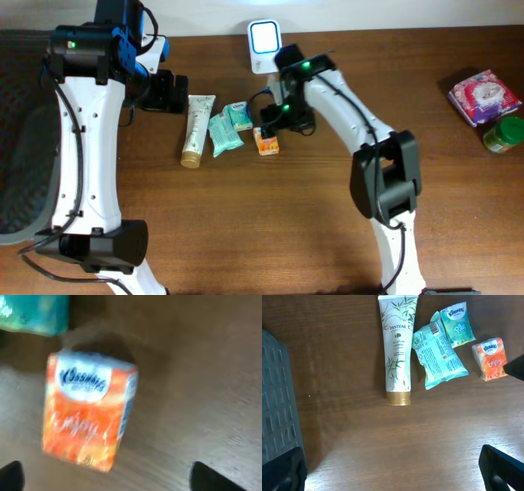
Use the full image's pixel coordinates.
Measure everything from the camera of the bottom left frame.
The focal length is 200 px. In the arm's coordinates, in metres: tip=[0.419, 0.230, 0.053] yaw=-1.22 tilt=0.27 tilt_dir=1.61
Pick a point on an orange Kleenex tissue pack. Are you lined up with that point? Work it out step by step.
Orange Kleenex tissue pack: at (88, 410)
Where the gripper would land: (118, 438)
Gap right in the image ≈ -0.018 m
Gap up in the image ≈ 0.018 m
Image right, in the arm's axes = (cos(yaw), sin(yaw)) = (cos(-1.22), sin(-1.22)) = (0.344, -0.939)
Image up, in the arm's axes = (-sin(yaw), cos(yaw)) = (0.939, 0.344)
Move = gap right × image right + gap up × image up = -0.018 × (0.344, -0.939) + 0.018 × (0.939, 0.344) = (0.011, 0.023) m
Goal = tip + move = (0.419, 0.230) + (0.011, 0.023) = (0.430, 0.253) m
Length of the move = √(0.011² + 0.023²) = 0.025 m
Lined up (within 0.02 m)? 0.025 ≥ 0.02, so no
